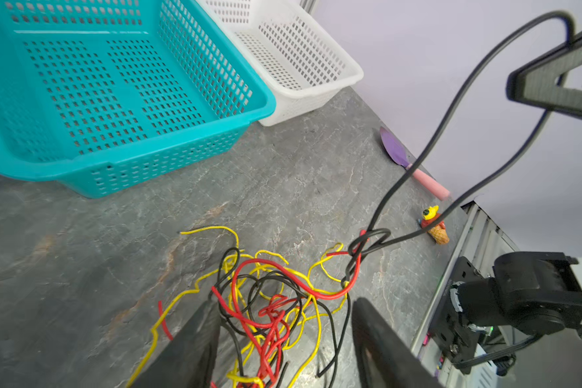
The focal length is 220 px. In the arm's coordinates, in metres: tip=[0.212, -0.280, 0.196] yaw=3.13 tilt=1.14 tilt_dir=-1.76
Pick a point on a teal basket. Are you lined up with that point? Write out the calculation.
Teal basket: pixel (109, 87)
Spot straight below the gripper: (213, 345)
Gap right in the picture ≈ -0.204 m
Gap up in the picture ≈ 0.294 m
Picture right, in the arm's axes = (cos(yaw), sin(yaw)) = (cos(3.13), sin(3.13)) = (-1.000, 0.012)
Picture up, in the arm's axes = (-sin(yaw), cos(yaw)) = (-0.012, -1.000)
Move = gap right * picture right + gap up * picture up = -0.204 * (-1.000, 0.012) + 0.294 * (-0.012, -1.000) = (0.200, -0.296) m
Target = tip + move = (0.212, -0.280) + (0.200, -0.296) = (0.412, -0.576) m
Distance to move = sqrt(0.200^2 + (-0.296)^2) = 0.357 m
Lined up (within 0.02 m)? 0.357 >= 0.02, so no
